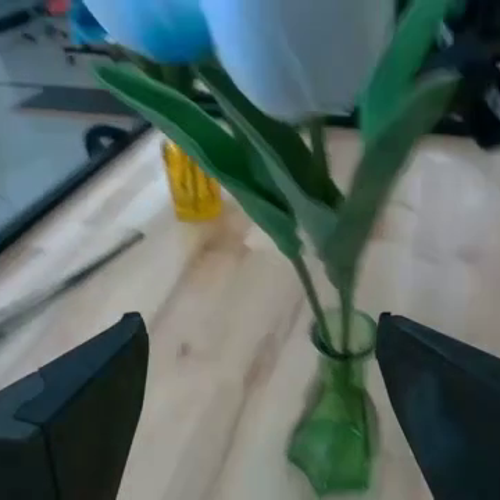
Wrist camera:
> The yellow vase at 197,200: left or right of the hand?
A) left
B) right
A) left
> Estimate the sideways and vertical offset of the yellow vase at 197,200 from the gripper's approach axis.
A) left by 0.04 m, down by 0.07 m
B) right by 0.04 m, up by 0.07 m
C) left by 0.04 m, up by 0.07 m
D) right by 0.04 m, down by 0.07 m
A) left by 0.04 m, down by 0.07 m
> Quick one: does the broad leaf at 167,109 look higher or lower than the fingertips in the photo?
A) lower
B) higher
B) higher
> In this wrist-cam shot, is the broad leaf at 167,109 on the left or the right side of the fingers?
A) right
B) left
B) left
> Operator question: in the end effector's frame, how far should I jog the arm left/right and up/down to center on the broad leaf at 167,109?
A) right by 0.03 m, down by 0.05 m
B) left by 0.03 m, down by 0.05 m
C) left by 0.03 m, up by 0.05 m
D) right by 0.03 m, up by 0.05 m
C) left by 0.03 m, up by 0.05 m
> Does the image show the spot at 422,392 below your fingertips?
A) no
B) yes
B) yes
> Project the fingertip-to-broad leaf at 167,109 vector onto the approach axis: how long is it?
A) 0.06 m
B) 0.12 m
A) 0.06 m
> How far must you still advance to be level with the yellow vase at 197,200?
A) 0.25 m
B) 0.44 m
B) 0.44 m
